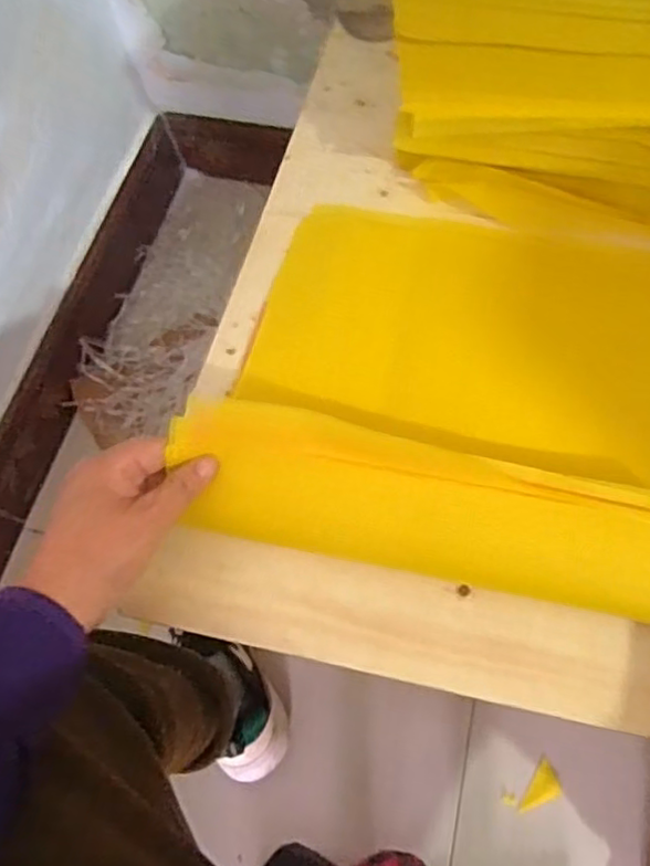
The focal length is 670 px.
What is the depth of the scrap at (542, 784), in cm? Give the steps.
Edge pixels: (547, 759), (521, 811)
Actual size ≈ 6.2 cm
Size in the image = sqrt((547 - 521)^2 + (811 - 759)^2) = 58 px
Distance from the camera = focal length * actual size / size in the image = 670 * 6.2 / 58 = 71.6 cm
